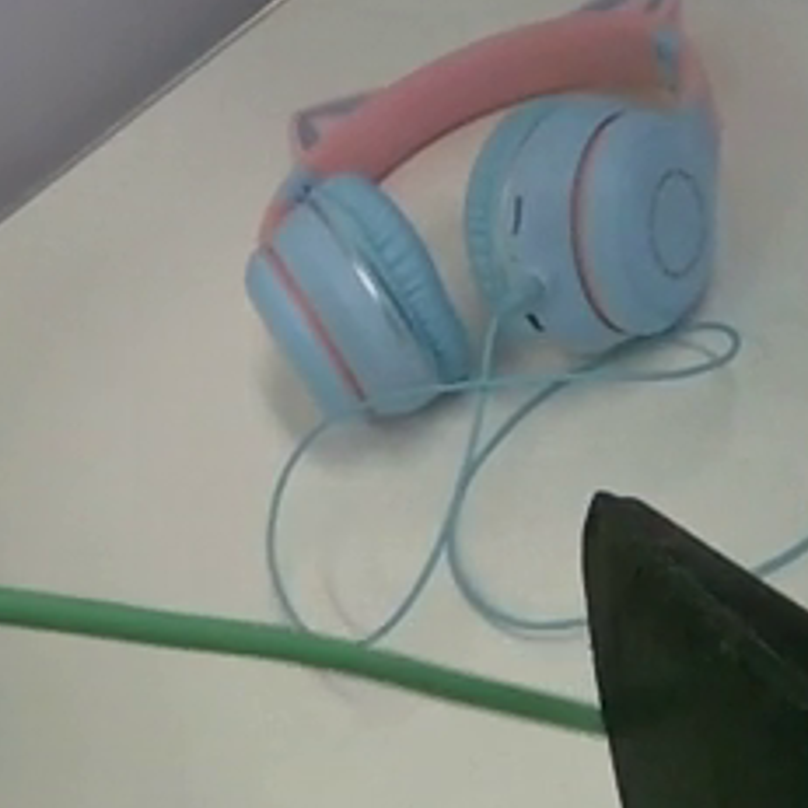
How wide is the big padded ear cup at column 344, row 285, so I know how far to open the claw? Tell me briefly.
2.2 inches
